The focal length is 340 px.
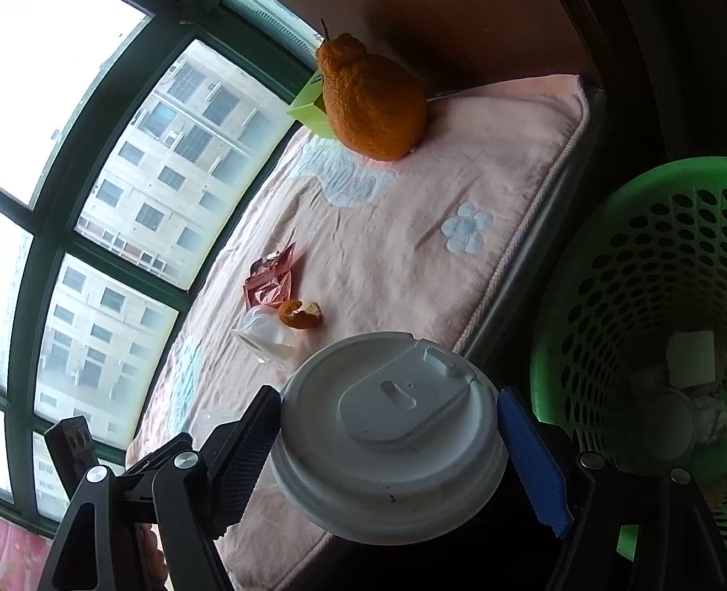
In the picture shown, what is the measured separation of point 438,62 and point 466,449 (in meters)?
0.343

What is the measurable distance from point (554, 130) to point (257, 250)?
1.589ft

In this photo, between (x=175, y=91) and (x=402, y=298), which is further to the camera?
(x=175, y=91)

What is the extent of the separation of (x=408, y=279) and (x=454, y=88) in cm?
22.8

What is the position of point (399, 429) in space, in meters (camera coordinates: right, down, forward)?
(0.011, 0.042, 0.100)

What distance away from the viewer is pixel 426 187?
27.9cm

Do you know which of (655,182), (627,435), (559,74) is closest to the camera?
(655,182)

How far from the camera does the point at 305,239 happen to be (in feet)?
1.387

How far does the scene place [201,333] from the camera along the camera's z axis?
2.063 ft

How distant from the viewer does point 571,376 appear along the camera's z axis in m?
0.200

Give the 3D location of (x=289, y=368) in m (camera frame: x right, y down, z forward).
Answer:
(-0.072, 0.070, 0.316)

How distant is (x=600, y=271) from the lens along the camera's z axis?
208 mm

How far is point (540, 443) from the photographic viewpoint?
0.073 meters

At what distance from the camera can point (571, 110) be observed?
185 millimetres

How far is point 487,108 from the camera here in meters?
0.247

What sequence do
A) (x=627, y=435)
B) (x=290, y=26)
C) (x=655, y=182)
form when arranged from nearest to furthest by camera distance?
(x=655, y=182)
(x=627, y=435)
(x=290, y=26)

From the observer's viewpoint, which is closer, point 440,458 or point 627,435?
point 440,458

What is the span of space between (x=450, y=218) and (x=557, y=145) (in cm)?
9.7

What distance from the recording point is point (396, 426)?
101 mm

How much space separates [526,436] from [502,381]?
0.140 m

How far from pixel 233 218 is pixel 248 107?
28.9 cm

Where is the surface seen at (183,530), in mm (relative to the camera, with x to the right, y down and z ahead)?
(-36, 45, 48)

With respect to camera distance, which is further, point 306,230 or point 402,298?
point 306,230
